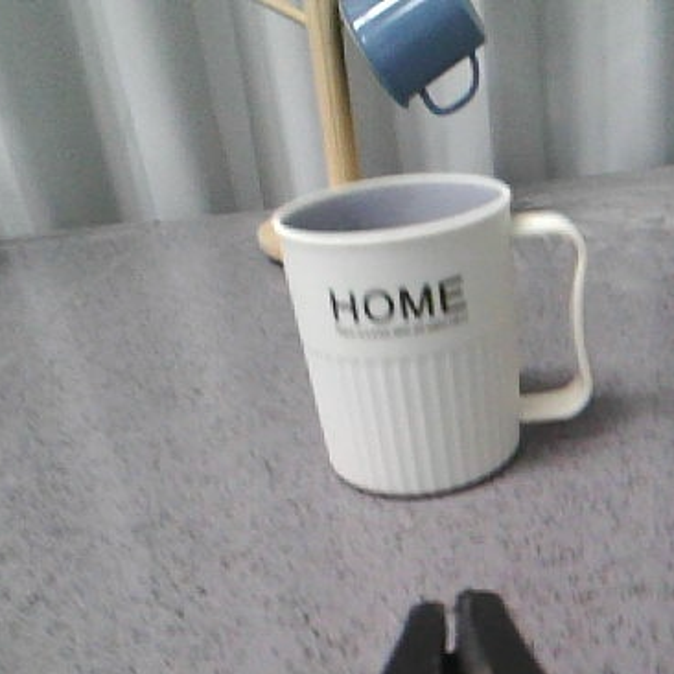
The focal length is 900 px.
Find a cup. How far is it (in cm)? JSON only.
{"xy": [400, 258], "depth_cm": 27.4}
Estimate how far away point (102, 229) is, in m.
0.762
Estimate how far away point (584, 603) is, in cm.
25.6
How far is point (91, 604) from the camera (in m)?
0.282
